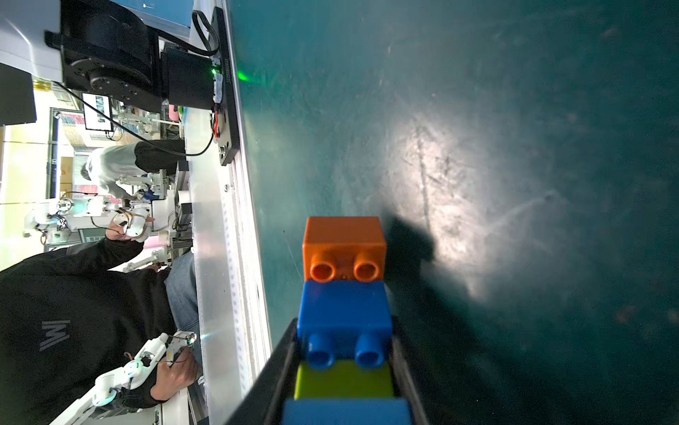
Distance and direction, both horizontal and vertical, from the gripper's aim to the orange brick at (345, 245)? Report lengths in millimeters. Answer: Right 2 mm and up 36 mm
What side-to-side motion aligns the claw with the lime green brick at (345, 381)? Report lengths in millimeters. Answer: Right 2 mm
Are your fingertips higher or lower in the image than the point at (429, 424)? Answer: Higher
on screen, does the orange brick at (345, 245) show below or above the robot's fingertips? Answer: Above
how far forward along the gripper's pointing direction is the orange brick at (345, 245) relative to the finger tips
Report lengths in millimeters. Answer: 11 mm
